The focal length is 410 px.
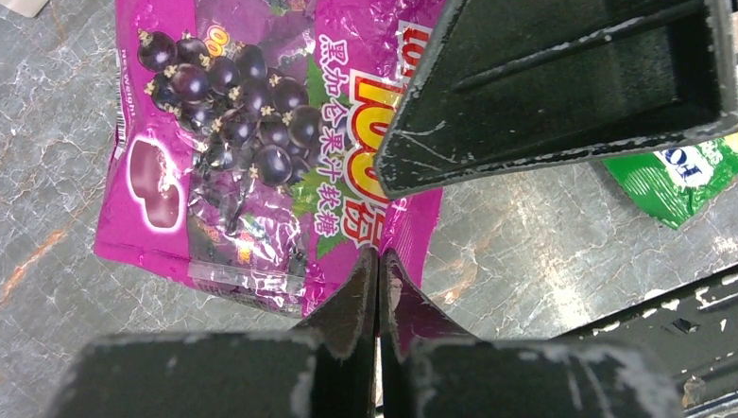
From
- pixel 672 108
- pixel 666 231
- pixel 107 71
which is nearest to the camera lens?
pixel 672 108

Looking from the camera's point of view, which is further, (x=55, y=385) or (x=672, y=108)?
(x=55, y=385)

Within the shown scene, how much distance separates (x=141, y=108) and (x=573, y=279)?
0.740 feet

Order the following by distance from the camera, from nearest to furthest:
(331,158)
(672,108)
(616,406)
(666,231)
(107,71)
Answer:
(616,406) → (672,108) → (331,158) → (666,231) → (107,71)

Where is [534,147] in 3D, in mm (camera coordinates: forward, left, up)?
(97, -40, 15)

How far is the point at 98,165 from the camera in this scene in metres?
0.239

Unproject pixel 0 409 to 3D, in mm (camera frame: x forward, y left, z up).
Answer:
(255, 223, -121)

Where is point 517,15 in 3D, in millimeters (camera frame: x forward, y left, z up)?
(86, -32, 42)

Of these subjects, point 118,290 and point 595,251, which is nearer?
point 595,251

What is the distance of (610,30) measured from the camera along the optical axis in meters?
0.080

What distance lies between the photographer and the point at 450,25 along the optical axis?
0.296 feet

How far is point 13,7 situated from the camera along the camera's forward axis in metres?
0.227

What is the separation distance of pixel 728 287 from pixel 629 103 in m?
0.194

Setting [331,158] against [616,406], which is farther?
[331,158]

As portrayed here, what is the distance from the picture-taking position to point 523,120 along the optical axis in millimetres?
96

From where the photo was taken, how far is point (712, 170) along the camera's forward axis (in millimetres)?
188

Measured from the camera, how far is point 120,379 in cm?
3.2

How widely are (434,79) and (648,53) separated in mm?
45

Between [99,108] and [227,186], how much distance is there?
122 mm

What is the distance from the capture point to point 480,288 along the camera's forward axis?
22.2cm

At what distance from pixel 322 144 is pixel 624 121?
0.355 feet

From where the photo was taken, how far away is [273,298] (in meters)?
0.175

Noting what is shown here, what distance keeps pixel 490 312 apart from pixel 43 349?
0.868 ft
